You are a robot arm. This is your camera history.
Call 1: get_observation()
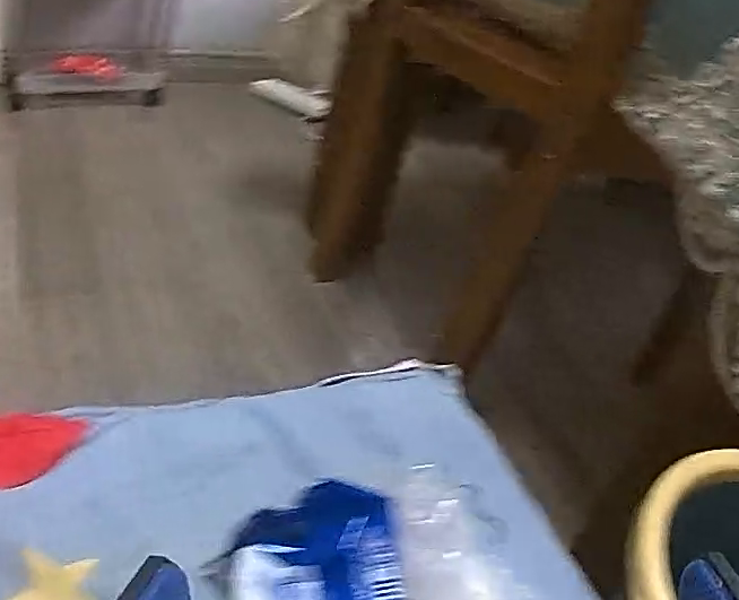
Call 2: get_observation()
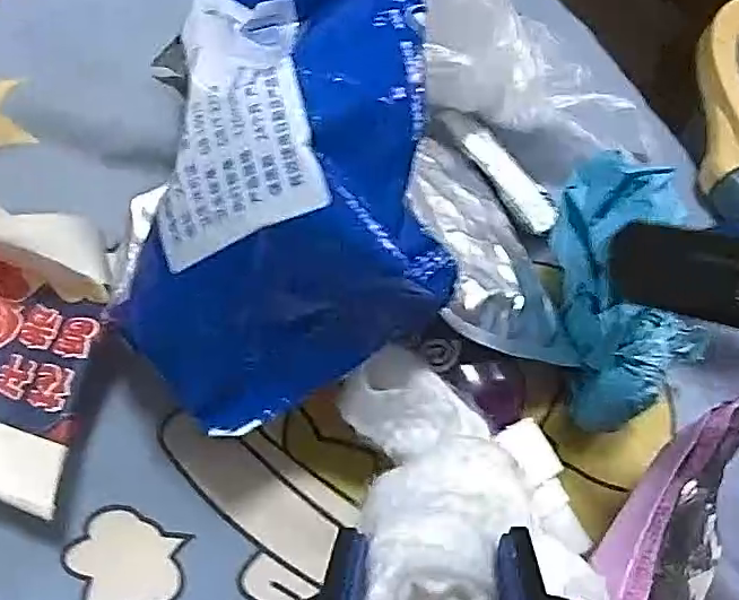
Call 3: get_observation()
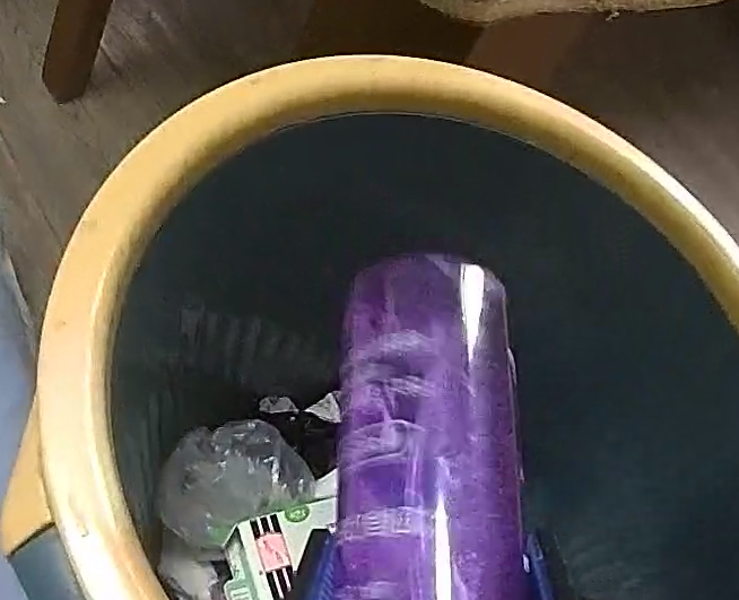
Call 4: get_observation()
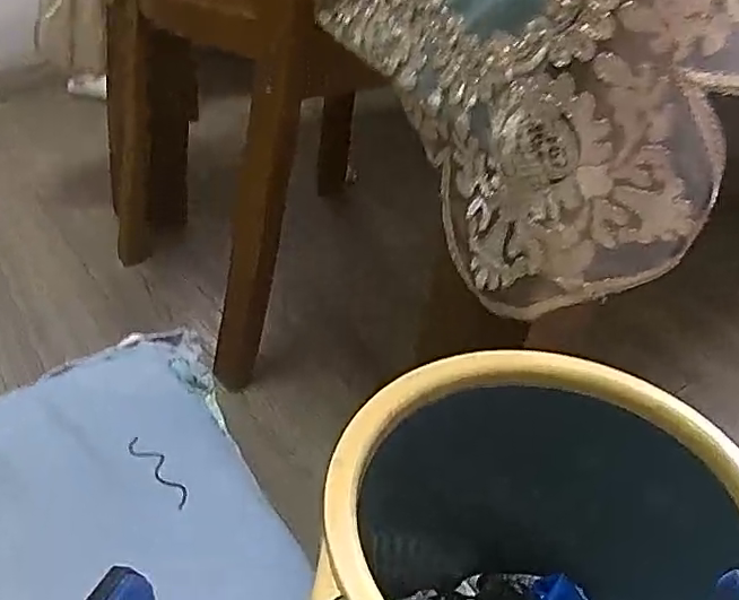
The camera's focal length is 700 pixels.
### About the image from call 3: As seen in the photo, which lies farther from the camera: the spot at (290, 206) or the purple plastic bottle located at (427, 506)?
the spot at (290, 206)

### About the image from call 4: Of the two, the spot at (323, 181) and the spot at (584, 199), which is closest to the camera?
the spot at (584, 199)

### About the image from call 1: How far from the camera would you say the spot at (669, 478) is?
38 cm

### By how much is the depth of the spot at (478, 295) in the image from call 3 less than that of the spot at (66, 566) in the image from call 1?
16 cm

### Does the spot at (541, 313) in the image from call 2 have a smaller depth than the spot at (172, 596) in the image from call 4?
yes

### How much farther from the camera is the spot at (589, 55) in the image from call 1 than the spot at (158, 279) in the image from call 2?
43 cm

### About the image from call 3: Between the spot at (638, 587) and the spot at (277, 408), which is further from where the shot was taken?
the spot at (277, 408)

